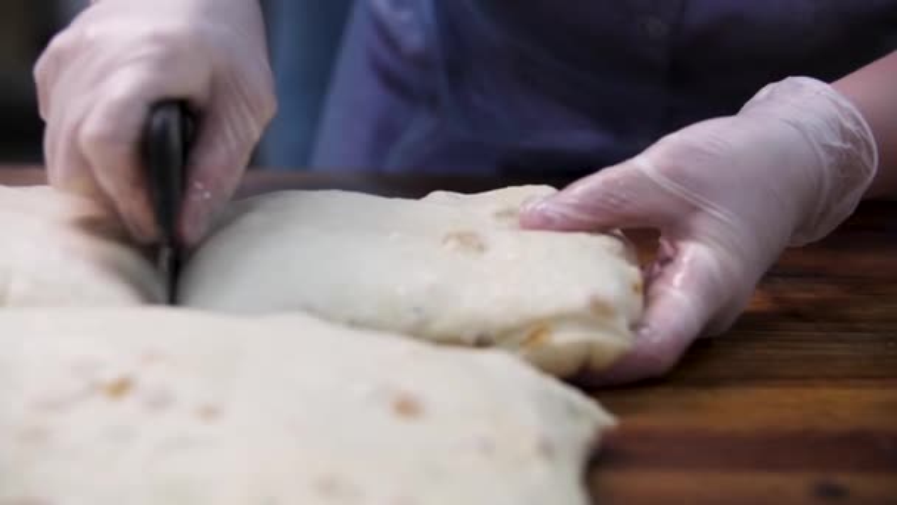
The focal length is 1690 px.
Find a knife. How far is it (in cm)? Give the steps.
Pixel: (167, 180)
Endpoints: (167, 101), (168, 303)
Size in pixels = √((168 - 167)² + (303 - 101)²) = 202 px
Actual size ≈ 8.1 cm
Distance = focal length × actual size / size in pixels = 1690 × 8.1 / 202 = 67.8 cm
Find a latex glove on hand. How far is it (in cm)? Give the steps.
Pixel: (722, 208)
Endpoints: (598, 380), (857, 111)
Size in pixels = √((857 - 598)² + (380 - 111)²) = 373 px
Actual size ≈ 15.8 cm
Distance = focal length × actual size / size in pixels = 1690 × 15.8 / 373 = 71.6 cm
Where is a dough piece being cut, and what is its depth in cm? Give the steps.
Pixel: (428, 270)
Endpoints: (202, 248), (641, 301)
Size in pixels = √((641 - 202)² + (301 - 248)²) = 442 px
Actual size ≈ 17.6 cm
Distance = focal length × actual size / size in pixels = 1690 × 17.6 / 442 = 67.3 cm
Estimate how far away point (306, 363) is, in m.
0.591
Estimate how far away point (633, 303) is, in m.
0.678
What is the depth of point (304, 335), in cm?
60.6
